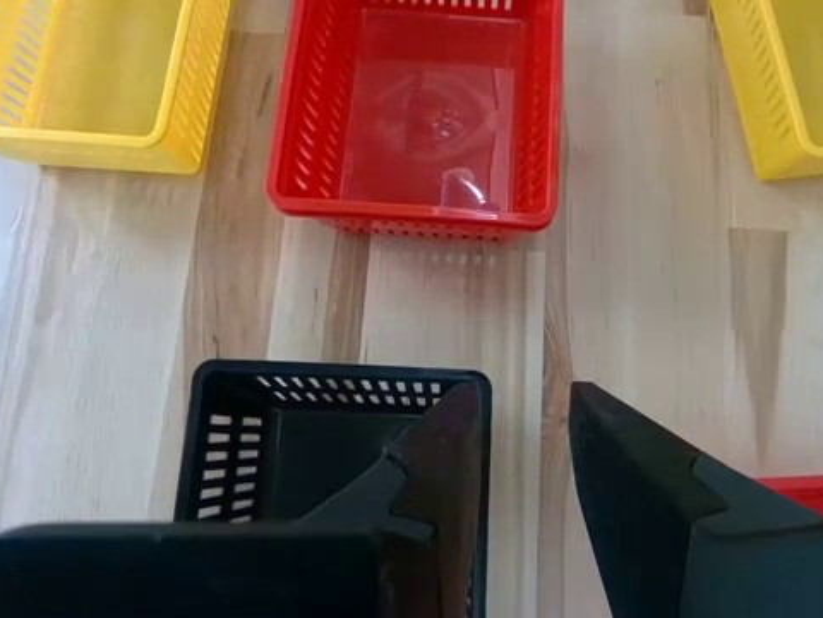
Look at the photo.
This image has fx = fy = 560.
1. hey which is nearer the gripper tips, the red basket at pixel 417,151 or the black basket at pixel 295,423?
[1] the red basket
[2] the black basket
2
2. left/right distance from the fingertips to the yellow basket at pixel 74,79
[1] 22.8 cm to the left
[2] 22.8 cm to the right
1
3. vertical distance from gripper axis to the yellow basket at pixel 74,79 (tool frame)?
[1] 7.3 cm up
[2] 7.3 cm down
1
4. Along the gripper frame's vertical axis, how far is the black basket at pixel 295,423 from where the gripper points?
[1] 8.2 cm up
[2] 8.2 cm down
2
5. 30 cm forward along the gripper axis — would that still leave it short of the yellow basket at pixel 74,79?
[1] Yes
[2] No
2
